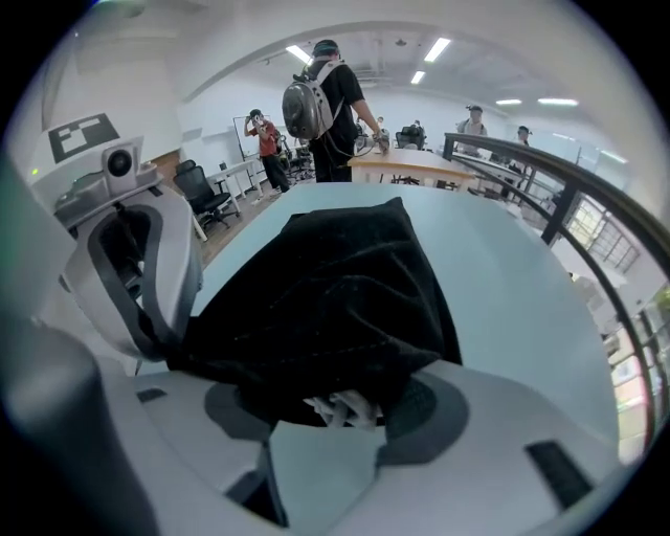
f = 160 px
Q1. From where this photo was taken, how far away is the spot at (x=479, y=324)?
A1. 0.15 m

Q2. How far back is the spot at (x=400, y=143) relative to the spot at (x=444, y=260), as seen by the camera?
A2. 2.06 m

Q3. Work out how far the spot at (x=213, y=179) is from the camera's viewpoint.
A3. 1.96 m

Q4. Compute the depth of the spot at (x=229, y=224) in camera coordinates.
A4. 2.12 m

